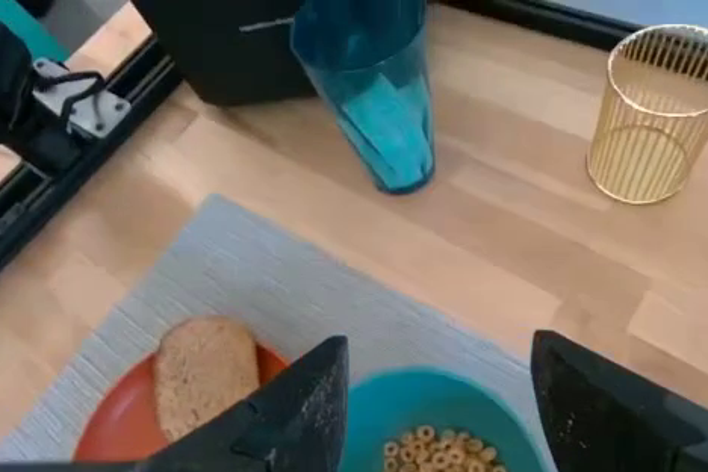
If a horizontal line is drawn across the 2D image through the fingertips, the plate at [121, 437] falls below it.
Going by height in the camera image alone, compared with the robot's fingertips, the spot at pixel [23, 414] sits lower.
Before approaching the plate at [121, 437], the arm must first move 219 millimetres to the left and 195 millimetres down.
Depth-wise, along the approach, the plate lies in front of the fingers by 208 millimetres.
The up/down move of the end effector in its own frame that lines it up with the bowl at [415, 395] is 130 millimetres down.
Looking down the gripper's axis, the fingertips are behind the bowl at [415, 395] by 171 millimetres.
